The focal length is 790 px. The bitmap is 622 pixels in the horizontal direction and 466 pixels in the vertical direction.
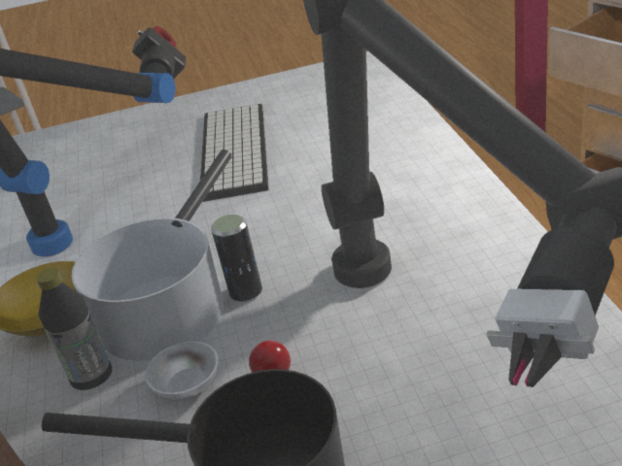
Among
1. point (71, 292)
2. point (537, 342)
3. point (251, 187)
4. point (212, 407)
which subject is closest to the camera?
point (537, 342)

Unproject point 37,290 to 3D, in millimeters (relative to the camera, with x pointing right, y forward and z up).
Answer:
(-445, 1313, -94)

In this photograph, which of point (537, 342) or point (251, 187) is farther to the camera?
point (251, 187)

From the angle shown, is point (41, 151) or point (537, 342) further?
point (41, 151)

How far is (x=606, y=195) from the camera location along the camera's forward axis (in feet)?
2.515

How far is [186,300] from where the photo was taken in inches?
44.19

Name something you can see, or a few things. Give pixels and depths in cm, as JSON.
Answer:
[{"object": "keyboard", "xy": [244, 148], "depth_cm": 160.5}, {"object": "can", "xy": [236, 257], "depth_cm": 117.5}, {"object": "bottle", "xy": [72, 332], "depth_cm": 106.7}, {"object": "bowl", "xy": [182, 370], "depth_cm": 112.0}]

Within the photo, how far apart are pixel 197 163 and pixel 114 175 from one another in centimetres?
17.2

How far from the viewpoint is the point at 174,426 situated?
90.8 centimetres

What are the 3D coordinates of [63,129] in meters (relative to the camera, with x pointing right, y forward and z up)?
(-0.567, 1.848, 0.238)

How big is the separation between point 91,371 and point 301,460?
1.115 ft

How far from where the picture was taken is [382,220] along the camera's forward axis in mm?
1350

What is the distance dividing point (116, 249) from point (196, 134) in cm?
53.5

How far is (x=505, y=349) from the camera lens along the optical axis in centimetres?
105.6

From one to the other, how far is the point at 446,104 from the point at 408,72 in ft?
0.181

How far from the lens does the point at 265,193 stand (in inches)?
58.32

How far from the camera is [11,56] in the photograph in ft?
4.108

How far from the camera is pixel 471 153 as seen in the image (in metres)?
1.486
